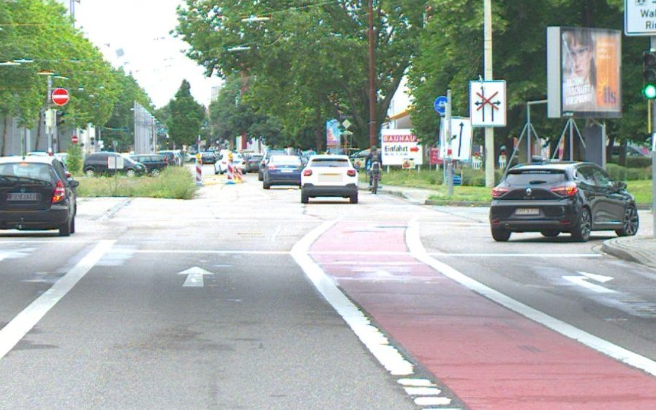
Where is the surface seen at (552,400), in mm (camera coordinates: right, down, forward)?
(1447, 1254, 16255)

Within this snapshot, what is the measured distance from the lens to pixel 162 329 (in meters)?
22.4

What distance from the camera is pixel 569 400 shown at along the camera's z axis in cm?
1628

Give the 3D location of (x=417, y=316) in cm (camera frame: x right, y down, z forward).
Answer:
(89, 110, 2505)

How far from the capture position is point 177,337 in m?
21.4

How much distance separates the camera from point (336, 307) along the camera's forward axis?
26.2 m

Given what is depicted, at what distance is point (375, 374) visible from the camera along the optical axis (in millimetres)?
18079

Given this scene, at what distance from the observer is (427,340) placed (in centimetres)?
2173

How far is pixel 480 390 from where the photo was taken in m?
16.9

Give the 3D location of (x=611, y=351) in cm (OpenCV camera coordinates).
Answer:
(234, 119, 2076)

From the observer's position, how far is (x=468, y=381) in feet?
57.6

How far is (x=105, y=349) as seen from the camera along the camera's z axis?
64.9 ft
